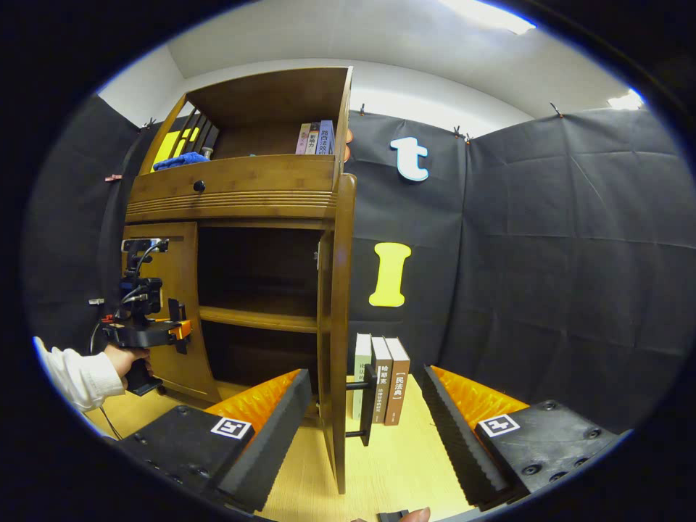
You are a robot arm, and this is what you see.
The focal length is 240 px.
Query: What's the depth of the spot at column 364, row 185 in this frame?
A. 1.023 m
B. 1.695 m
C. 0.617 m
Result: A
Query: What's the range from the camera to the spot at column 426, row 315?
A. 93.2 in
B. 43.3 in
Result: B
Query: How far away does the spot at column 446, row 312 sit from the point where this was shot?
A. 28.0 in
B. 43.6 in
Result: B
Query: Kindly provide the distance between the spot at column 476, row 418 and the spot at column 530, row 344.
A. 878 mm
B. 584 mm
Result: A
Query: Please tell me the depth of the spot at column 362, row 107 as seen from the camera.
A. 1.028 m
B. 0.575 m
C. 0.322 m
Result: A
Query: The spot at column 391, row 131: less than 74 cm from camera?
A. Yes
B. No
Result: B
